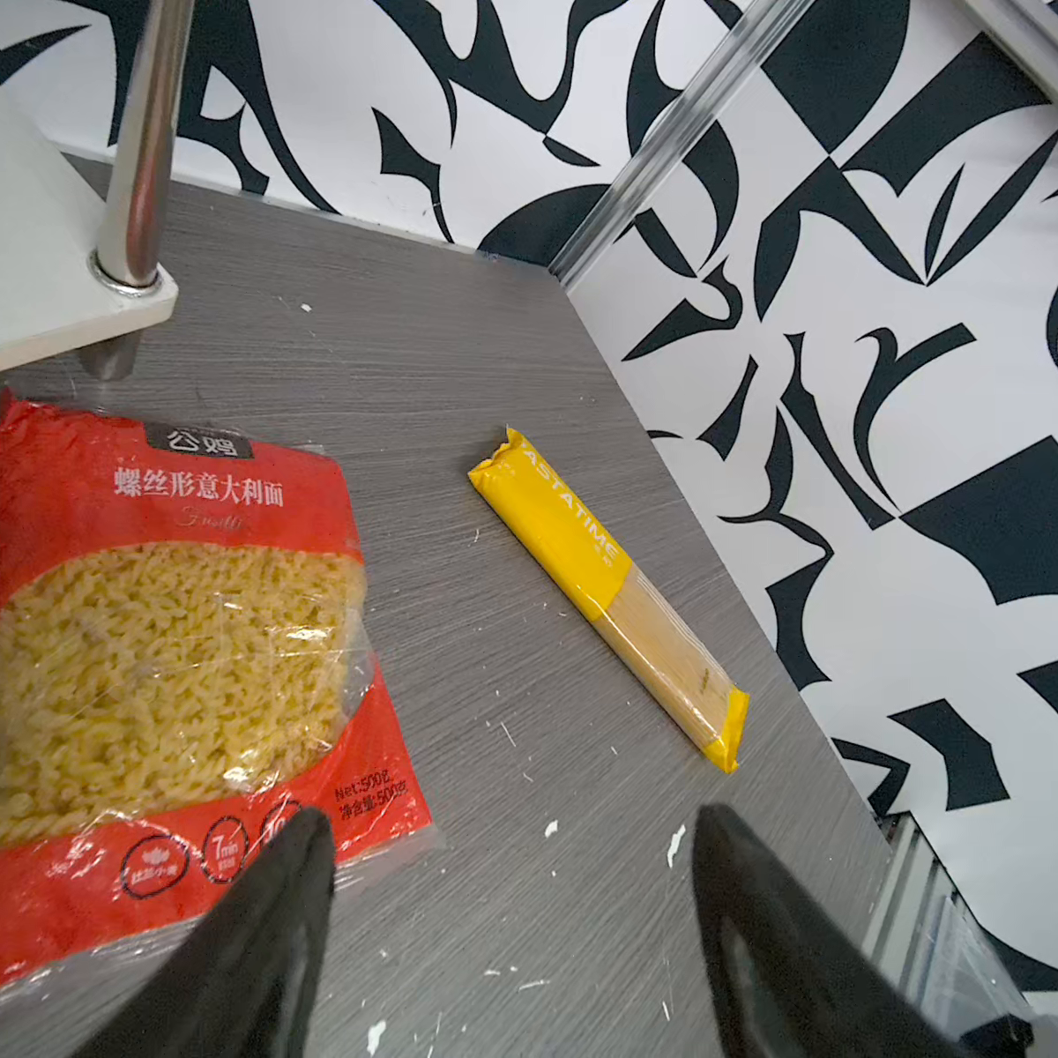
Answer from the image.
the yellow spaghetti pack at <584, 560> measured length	30.1 cm.
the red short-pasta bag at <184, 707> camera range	24.3 cm.
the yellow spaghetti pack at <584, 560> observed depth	47.3 cm.
